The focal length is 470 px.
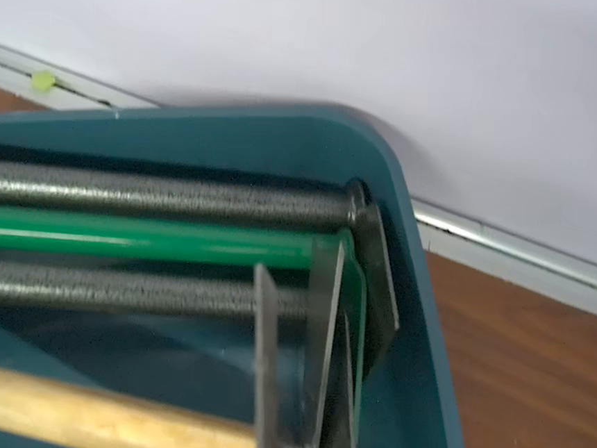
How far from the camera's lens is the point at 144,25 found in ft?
0.983

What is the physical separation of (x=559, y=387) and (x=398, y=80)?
0.200 metres

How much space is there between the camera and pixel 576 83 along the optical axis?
9.27 inches

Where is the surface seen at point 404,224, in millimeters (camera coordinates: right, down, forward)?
(55, 0, 255)

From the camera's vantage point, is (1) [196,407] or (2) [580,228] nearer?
(1) [196,407]

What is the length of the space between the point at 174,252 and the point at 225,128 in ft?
0.252

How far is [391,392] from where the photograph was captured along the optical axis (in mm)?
262

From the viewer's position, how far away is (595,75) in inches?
9.01

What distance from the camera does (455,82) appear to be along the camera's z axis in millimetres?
257

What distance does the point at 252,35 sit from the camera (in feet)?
0.906

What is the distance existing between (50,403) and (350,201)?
0.193 metres

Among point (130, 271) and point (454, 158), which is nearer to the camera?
point (130, 271)

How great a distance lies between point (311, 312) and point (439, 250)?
126mm

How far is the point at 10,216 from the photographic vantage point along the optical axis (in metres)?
0.235

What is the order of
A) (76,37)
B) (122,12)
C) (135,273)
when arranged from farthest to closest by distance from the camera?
(76,37) → (122,12) → (135,273)

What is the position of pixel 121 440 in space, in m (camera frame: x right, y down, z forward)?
(-0.084, 0.096, 0.213)

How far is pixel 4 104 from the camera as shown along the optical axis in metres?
0.368

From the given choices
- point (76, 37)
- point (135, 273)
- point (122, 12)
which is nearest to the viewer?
point (135, 273)

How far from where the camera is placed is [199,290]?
0.843ft

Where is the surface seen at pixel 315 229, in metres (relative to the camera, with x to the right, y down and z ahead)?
(0.010, 0.003, 0.286)

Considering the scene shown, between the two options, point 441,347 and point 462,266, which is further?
point 462,266

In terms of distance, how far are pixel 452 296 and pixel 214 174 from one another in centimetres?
17.5

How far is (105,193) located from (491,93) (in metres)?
0.215
